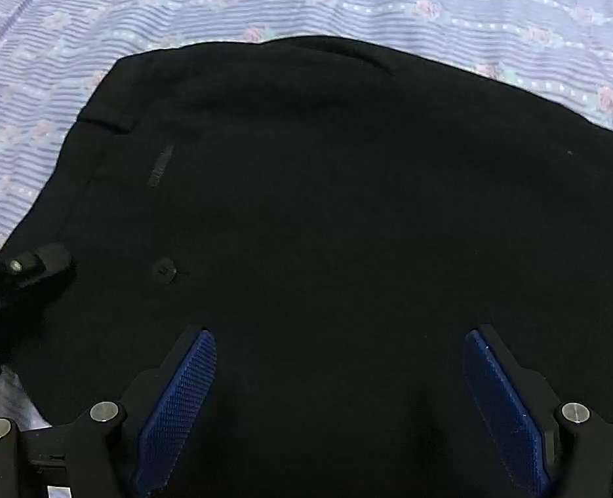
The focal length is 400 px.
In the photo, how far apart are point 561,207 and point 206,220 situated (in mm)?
182

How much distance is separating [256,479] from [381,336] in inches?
3.31

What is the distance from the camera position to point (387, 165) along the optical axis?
0.196 metres

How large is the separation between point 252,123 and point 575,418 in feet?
0.681

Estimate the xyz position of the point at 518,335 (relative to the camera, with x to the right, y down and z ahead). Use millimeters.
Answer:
(90, 39, 155)

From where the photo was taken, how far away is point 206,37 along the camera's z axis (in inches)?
10.65

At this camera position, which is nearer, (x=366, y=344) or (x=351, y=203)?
(x=366, y=344)

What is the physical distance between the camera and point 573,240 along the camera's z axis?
165 millimetres

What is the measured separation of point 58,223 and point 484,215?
23.8cm

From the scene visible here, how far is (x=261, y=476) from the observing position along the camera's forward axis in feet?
0.506

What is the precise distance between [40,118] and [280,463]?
0.334 m

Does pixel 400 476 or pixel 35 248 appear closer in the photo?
pixel 400 476

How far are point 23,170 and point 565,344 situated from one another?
0.388 m

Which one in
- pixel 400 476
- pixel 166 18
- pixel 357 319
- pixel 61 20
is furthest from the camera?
pixel 61 20

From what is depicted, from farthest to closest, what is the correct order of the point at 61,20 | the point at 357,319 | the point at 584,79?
the point at 61,20, the point at 584,79, the point at 357,319

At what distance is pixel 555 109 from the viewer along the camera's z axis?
0.586ft

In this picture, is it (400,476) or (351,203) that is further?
(351,203)

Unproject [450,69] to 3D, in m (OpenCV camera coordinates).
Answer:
(0.076, -0.095, 0.190)

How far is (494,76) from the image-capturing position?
0.211 metres

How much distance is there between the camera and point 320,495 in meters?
0.147

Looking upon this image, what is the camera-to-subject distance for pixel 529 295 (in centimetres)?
16.0

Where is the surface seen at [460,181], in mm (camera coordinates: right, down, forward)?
(75, -33, 186)

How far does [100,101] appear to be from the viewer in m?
0.233
